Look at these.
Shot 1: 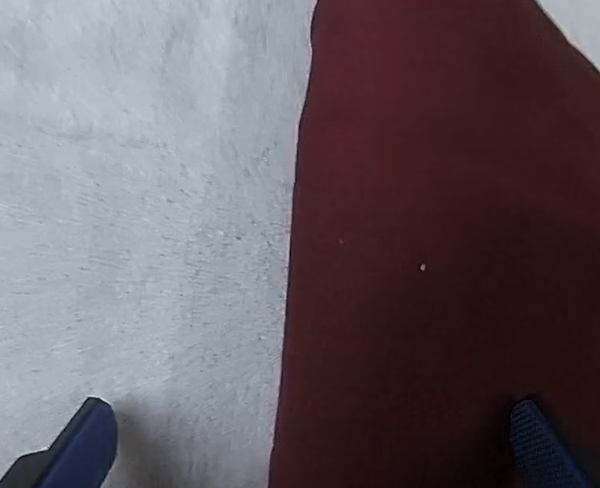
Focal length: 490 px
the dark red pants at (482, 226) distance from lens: 13.2 cm
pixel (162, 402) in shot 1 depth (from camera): 12.6 cm
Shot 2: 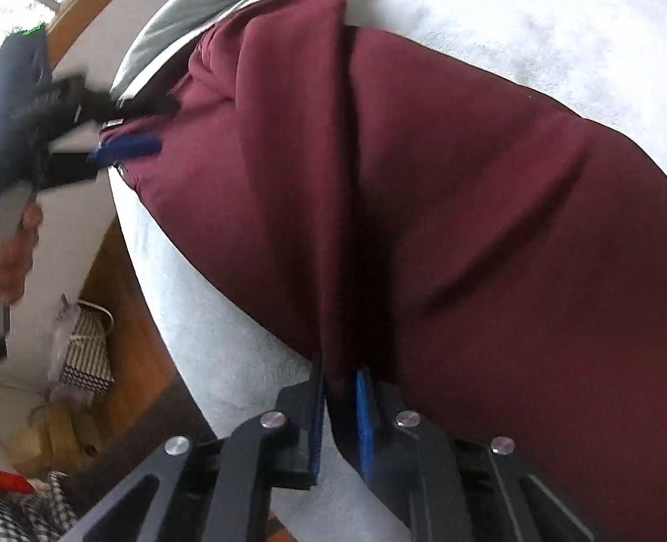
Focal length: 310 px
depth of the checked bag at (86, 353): 115.9 cm
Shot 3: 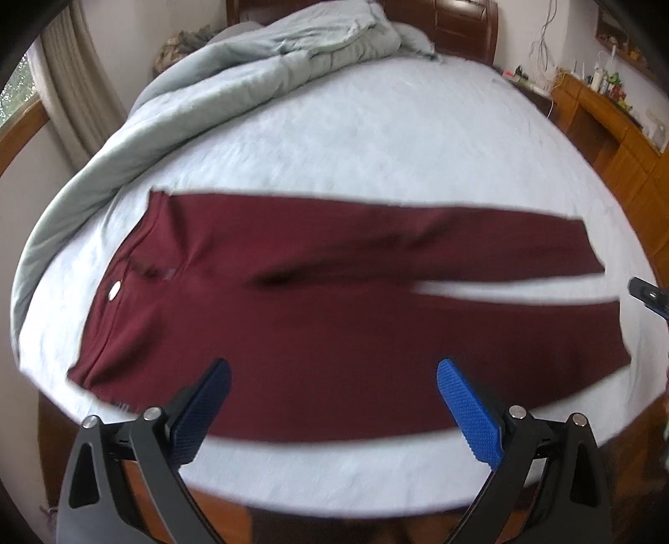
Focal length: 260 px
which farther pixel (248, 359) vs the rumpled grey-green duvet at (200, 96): the rumpled grey-green duvet at (200, 96)
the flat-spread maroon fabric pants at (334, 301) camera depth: 28.2 cm
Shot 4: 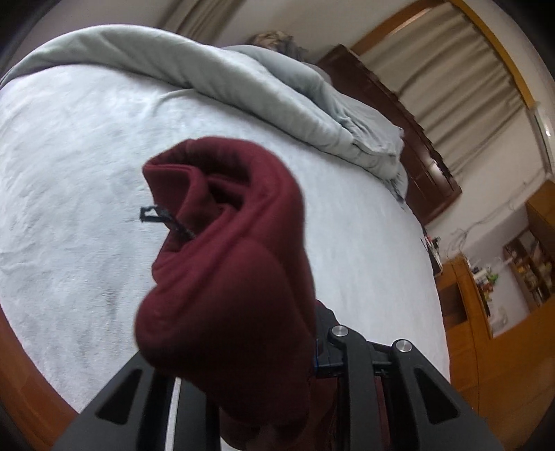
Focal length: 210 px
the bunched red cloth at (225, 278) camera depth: 4.2 cm
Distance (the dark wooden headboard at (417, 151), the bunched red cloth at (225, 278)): 187.3 cm
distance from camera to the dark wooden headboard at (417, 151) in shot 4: 134.7 cm
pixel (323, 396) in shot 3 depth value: 23.3 cm
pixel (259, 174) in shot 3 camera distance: 42.9 cm
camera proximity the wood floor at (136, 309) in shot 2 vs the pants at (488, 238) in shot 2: the pants
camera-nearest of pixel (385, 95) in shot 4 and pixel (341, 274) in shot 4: pixel (341, 274) in shot 4
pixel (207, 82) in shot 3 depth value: 55.5 cm
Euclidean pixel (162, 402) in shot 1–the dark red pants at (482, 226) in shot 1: 10.2 cm
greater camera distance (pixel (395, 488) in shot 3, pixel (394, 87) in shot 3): pixel (394, 87) in shot 3
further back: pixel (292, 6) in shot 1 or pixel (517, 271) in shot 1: pixel (292, 6) in shot 1
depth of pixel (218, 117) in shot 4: 40.0 cm
